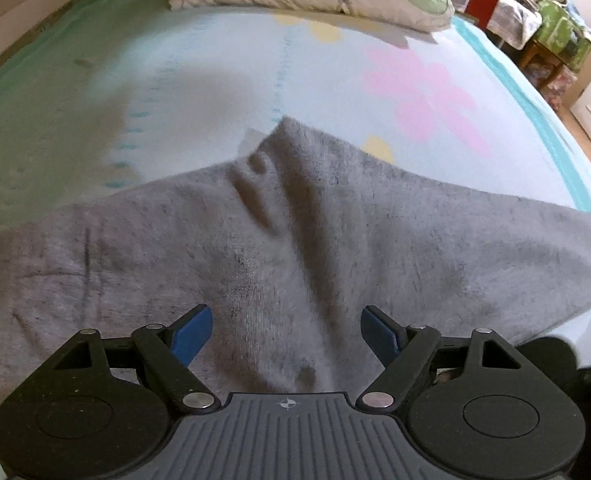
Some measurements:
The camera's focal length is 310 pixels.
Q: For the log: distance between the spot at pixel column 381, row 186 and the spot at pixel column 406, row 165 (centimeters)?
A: about 6.5 centimeters
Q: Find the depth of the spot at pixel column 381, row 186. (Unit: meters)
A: about 0.260 meters
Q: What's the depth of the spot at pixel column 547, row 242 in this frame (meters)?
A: about 0.284 meters
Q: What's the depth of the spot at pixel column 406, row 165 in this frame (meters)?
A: about 0.301 meters
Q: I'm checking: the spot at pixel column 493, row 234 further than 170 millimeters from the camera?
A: yep
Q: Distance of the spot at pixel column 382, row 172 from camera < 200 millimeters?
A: nope
